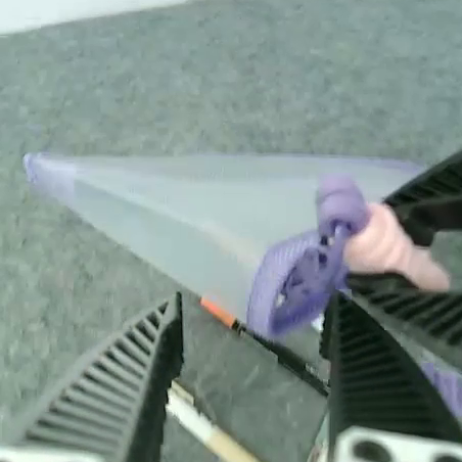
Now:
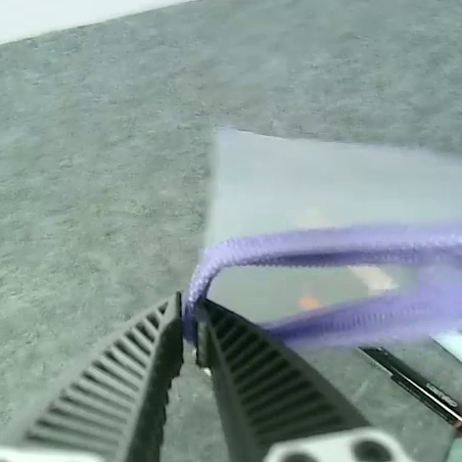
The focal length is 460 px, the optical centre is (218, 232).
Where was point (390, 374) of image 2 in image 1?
[277, 357]
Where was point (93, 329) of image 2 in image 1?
[12, 333]
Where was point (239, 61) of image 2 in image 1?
[154, 76]
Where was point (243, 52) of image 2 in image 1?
[158, 68]
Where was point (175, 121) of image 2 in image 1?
[92, 132]
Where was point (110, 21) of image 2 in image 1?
[28, 32]
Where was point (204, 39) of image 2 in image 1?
[121, 53]
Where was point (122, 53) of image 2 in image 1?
[40, 64]
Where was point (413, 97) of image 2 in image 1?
[308, 115]
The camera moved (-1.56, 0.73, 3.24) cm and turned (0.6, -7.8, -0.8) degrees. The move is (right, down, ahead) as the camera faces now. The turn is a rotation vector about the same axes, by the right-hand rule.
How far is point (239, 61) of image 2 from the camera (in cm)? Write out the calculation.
Same point in image 1: (154, 76)
Lens distortion: small
With the camera's turn undone = (154, 76) rotated by (-0.6, 7.8, 0.8) degrees = (219, 82)
Disparity in y = 82 - 61 = 21 px
Pixels from centre = 82 - 232 = -150 px
Depth = (focal length × move down - pixels from centre × move ahead) / disparity = (460 × 0.73 - (-150) × 3.24) / 21 = (335.8 - (-486)) / 21 = 821.8 / 21 = 39.1 cm
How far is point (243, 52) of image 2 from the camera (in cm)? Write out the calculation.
Same point in image 1: (158, 68)
Lens distortion: small
With the camera's turn undone = (158, 68) rotated by (-0.6, 7.8, 0.8) degrees = (223, 74)
Disparity in y = 74 - 52 = 22 px
Pixels from centre = 74 - 232 = -158 px
Depth = (focal length × move down - pixels from centre × move ahead) / disparity = (460 × 0.73 - (-158) × 3.24) / 22 = (335.8 - (-511.92)) / 22 = 847.72 / 22 = 38.5 cm
